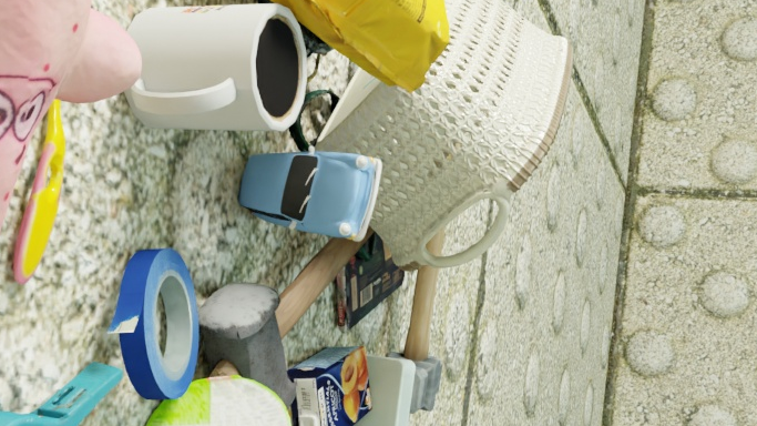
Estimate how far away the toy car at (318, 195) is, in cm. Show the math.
Edges: (241, 177), (375, 202)
True span ≈ 9.6 cm
Apparent span = √((375 − 241)² + (202 − 177)²) = 136 px
Focal length ≈ 1020 px
Distance = focal length × true span / apparent span = 1020 × 9.6 / 136 = 72.0 cm
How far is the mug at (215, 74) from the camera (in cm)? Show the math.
Edges: (125, 94), (305, 94)
True span ≈ 10.9 cm
Apparent span = 305 − 125 = 180 px
Distance = focal length × true span / apparent span = 1020 × 10.9 / 180 = 61.8 cm
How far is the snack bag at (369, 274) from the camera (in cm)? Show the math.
Edges: (337, 325), (404, 270)
True span ≈ 8.4 cm
Apparent span = √((404 − 337)² + (325 − 270)²) = 87 px
Distance = focal length × true span / apparent span = 1020 × 8.4 / 87 = 98.5 cm
